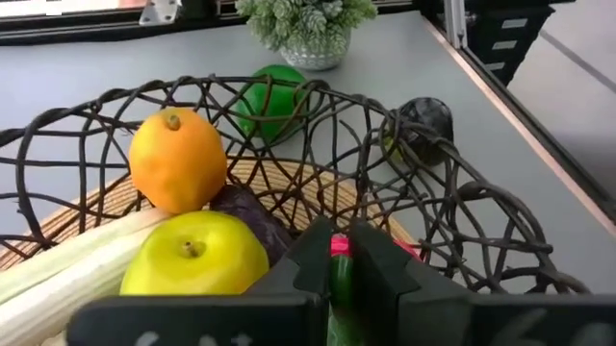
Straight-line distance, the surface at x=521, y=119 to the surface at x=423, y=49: 16.4 cm.
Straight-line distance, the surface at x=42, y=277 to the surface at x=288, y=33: 29.4 cm.
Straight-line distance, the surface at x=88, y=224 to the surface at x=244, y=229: 12.6 cm.
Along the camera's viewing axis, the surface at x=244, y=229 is 16.6 cm out.
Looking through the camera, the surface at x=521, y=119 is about 34.7 cm away.
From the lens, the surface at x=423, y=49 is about 43.5 cm away.
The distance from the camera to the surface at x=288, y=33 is 33.5 cm.
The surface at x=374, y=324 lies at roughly 6.8 cm from the camera.
